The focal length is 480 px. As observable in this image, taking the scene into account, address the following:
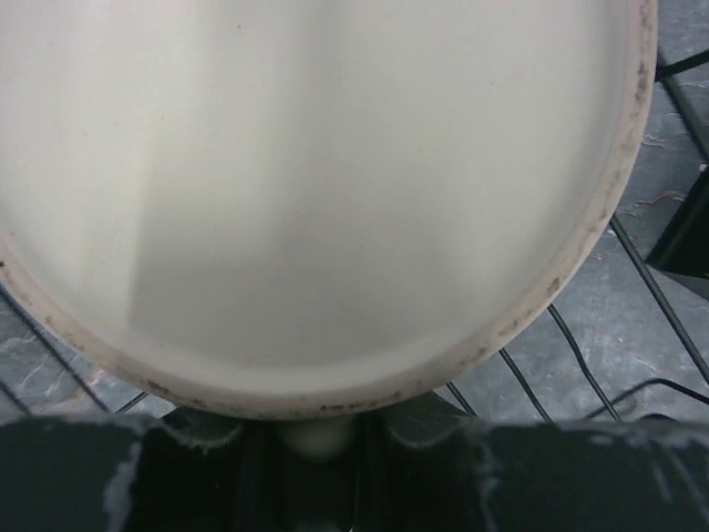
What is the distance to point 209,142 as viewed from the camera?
0.080 metres

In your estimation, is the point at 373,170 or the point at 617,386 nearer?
the point at 373,170

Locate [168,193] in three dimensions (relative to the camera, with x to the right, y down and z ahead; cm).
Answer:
(-3.2, -1.2, 8.0)

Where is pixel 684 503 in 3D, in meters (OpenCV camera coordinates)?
(0.021, 0.015, 0.032)

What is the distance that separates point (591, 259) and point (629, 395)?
0.250ft

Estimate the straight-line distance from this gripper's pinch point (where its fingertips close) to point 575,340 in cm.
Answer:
16.0

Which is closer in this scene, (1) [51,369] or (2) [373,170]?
(2) [373,170]

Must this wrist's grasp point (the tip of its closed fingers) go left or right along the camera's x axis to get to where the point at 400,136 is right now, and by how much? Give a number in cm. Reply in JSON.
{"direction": "right", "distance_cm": 1.9}

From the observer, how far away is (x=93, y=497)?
0.030 m

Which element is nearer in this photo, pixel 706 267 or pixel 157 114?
pixel 157 114

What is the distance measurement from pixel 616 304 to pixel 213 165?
9.18 inches

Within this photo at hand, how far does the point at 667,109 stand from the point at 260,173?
23.6 cm

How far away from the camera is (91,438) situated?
0.104ft

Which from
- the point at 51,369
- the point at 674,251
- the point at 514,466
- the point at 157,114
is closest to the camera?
the point at 514,466

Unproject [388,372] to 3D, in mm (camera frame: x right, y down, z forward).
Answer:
(5, 17, 78)

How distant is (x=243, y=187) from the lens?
80 mm

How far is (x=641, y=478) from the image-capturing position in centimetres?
3.2

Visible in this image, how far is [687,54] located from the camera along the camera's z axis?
0.235 meters

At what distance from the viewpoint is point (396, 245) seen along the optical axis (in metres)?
0.082

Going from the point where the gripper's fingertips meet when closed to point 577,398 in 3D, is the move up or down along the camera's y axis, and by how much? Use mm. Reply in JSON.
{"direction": "down", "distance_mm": 49}

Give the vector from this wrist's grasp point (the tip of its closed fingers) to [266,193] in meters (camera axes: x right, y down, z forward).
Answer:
(-0.003, -0.031, -0.068)

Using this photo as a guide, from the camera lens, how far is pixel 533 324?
0.806ft

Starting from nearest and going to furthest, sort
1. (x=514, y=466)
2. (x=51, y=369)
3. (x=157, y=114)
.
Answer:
(x=514, y=466) → (x=157, y=114) → (x=51, y=369)

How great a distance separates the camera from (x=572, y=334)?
24.9 centimetres

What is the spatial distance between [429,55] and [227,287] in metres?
0.051

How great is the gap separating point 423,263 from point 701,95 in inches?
9.24

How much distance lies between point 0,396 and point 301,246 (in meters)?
0.222
